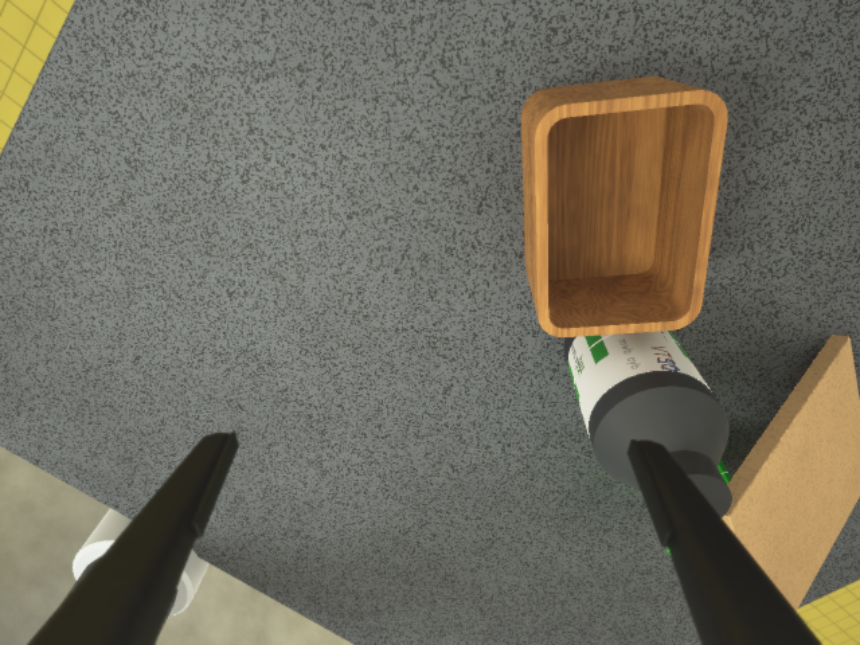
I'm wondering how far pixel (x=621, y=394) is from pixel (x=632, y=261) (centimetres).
8.3
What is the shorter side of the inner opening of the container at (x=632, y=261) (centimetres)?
6.1
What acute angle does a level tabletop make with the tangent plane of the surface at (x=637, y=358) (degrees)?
90
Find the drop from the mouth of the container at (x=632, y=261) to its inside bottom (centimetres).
5.2
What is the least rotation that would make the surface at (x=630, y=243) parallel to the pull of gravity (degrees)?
90
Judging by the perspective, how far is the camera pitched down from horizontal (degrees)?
61
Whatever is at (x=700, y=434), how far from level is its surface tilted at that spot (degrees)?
56
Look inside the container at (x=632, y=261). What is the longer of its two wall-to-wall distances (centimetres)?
9.0
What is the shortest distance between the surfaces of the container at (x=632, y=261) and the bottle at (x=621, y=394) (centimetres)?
1.1
